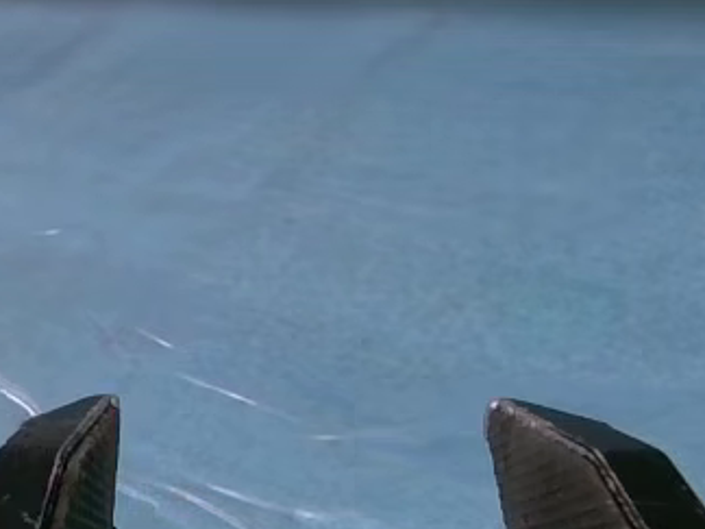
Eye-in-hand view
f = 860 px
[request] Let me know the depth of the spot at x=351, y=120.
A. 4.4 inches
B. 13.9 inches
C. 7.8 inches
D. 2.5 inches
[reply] B
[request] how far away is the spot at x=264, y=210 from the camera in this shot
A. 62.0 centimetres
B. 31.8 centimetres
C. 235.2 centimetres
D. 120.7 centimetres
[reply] B
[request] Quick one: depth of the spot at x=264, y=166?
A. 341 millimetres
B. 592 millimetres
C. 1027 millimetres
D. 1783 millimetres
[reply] A
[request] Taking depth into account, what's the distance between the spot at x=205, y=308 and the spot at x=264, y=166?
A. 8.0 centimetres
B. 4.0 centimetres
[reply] A
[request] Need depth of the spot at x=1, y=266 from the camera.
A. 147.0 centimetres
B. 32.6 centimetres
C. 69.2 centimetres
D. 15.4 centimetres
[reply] B
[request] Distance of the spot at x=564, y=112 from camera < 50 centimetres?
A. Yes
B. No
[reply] A
